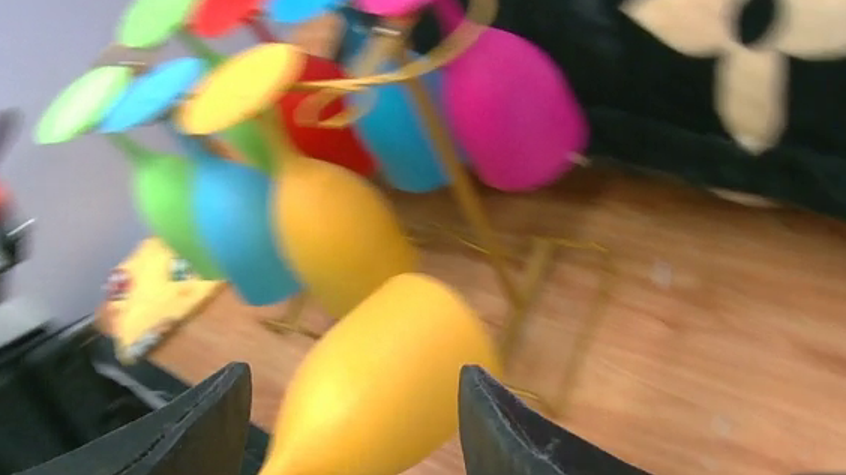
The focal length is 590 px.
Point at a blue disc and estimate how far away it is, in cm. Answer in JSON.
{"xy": [161, 89], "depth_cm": 36.2}
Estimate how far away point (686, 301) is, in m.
0.50
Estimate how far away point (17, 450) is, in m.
0.24
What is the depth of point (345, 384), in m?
0.26
